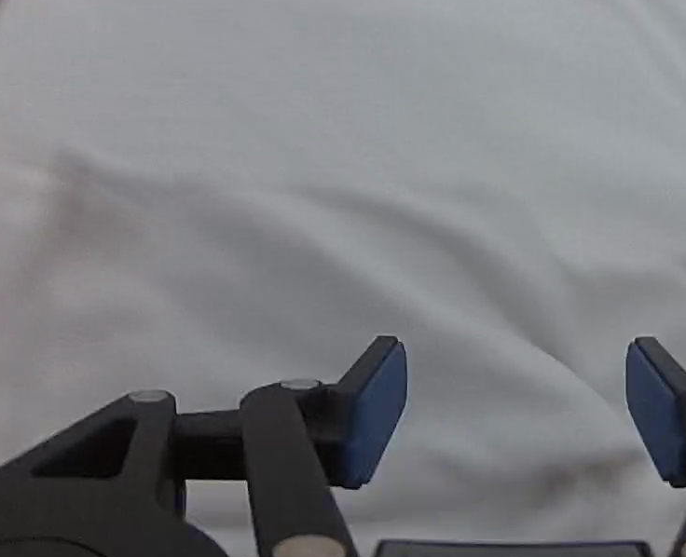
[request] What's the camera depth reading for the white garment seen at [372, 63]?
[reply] 30.3 cm
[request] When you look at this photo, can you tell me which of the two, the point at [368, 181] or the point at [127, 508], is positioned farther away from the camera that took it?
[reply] the point at [368, 181]
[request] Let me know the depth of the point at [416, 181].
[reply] 28.2 cm
